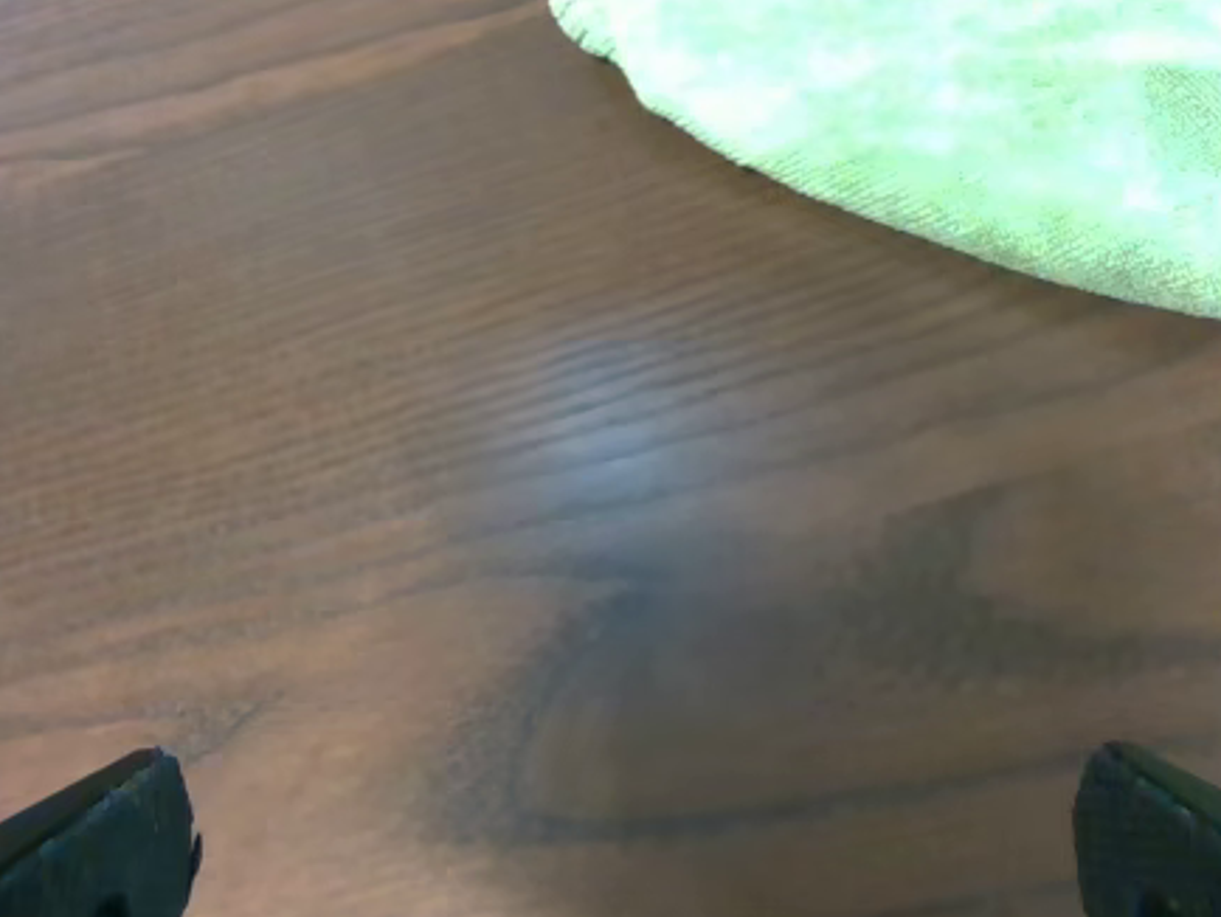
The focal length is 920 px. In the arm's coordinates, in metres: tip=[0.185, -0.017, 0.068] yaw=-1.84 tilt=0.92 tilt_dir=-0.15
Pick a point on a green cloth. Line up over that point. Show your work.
Green cloth: pixel (1211, 147)
Going straight down, the gripper lands at: (687, 878)
Offset right in the image ≈ 0.121 m
Offset up in the image ≈ 0.148 m
Image right, in the arm's axes = (cos(yaw), sin(yaw)) = (cos(-1.84), sin(-1.84)) = (-0.266, -0.964)
Image up, in the arm's axes = (-sin(yaw), cos(yaw)) = (0.964, -0.266)
Move = offset right × image right + offset up × image up = 0.121 × (-0.266, -0.964) + 0.148 × (0.964, -0.266) = (0.110, -0.156) m
Goal = tip + move = (0.185, -0.017) + (0.110, -0.156) = (0.295, -0.173) m
Length of the move = √(0.110² + (-0.156)²) = 0.191 m
Lined up already (within 0.02 m)? 0.191 ≥ 0.02, so no
